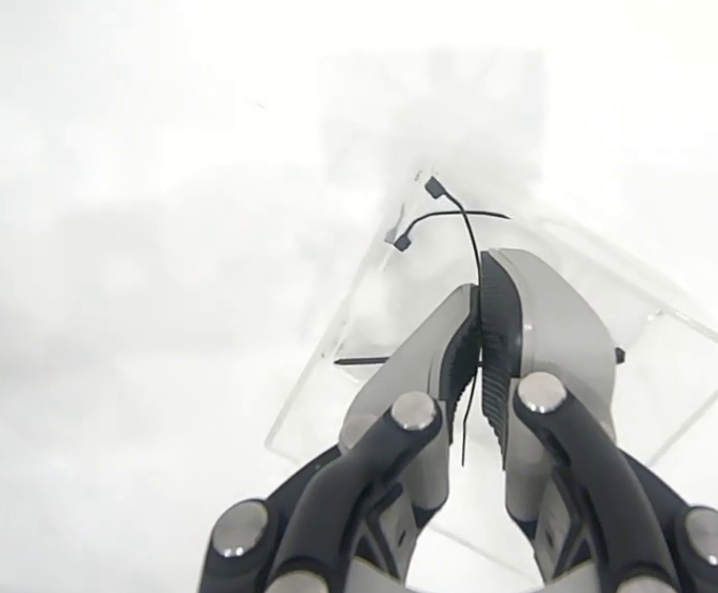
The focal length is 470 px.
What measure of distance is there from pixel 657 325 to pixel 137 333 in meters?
0.188

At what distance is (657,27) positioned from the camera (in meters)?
0.109

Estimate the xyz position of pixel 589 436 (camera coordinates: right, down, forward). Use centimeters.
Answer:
(3.7, 2.3, 7.0)

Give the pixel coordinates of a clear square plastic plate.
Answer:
[691,380]

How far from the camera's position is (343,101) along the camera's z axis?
0.144 meters

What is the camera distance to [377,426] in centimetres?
8.6

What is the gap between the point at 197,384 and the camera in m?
0.202

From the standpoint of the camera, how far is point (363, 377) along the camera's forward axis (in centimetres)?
17.9

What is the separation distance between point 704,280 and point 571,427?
9.9 centimetres

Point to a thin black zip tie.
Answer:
(472,242)

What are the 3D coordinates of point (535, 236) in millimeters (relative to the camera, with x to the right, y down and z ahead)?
(57, -19, 140)

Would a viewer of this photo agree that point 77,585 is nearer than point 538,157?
No

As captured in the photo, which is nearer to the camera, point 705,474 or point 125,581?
point 705,474

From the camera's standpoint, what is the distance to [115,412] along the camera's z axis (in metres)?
0.218

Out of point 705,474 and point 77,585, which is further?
point 77,585

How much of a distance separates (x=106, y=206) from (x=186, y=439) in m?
0.094

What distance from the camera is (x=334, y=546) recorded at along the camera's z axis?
0.067m

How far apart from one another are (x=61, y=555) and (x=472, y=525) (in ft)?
0.621

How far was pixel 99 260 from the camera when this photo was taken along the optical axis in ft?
0.628
